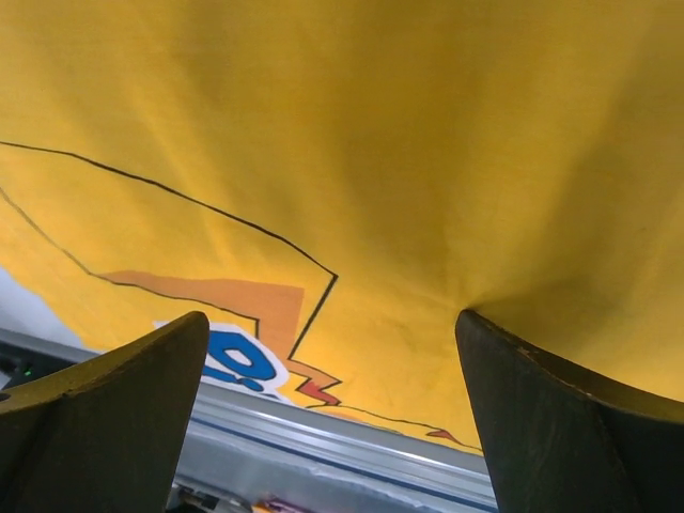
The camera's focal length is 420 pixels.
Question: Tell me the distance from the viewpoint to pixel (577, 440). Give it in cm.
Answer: The camera is 7.5 cm from pixel (577, 440).

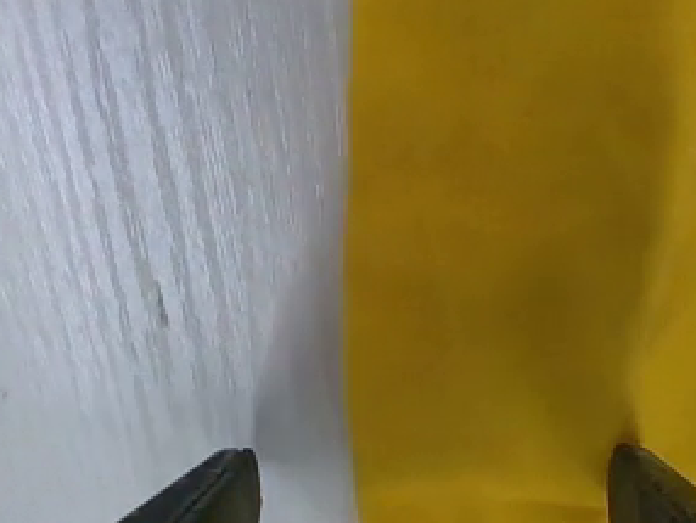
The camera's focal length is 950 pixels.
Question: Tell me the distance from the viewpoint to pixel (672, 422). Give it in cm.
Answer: The camera is 13.5 cm from pixel (672, 422).

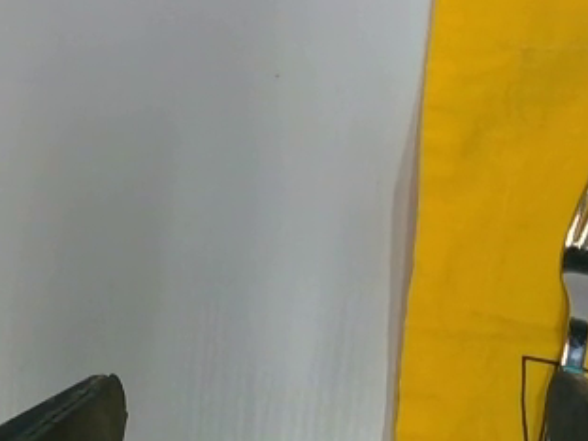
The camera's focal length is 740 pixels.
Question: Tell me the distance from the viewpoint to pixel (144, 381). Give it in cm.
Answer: The camera is 31.9 cm from pixel (144, 381).

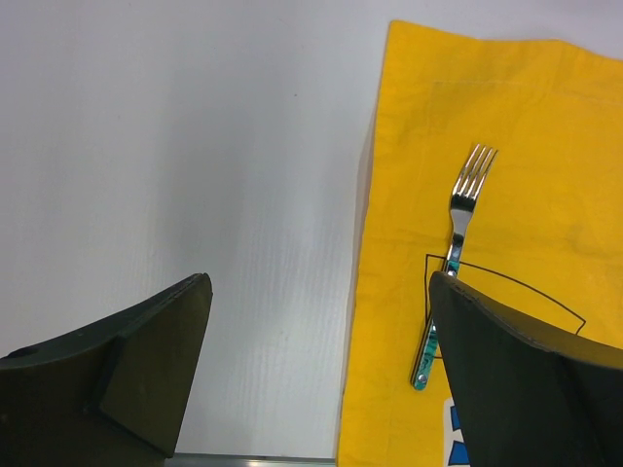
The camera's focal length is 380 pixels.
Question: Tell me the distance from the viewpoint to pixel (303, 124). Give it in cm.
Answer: The camera is 31.1 cm from pixel (303, 124).

